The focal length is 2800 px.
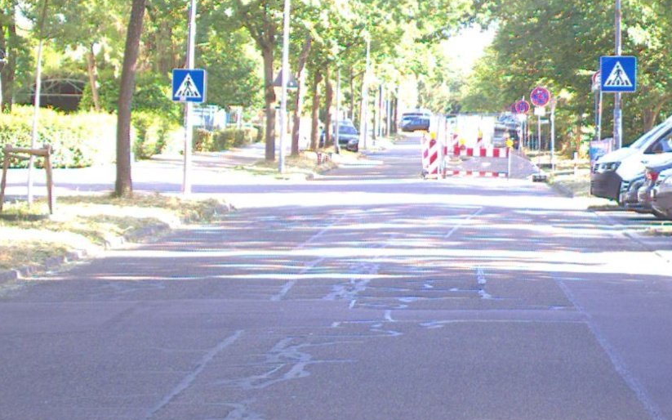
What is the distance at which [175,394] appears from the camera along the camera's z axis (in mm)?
16757

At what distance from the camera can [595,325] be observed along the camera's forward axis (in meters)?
22.1

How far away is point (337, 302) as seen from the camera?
25.1m

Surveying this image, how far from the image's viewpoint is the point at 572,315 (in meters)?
23.6

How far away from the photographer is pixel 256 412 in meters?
15.4

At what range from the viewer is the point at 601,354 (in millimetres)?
19536

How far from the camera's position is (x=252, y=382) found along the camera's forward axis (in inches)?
681

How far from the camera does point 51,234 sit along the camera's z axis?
117ft

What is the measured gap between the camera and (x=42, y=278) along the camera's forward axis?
1170 inches
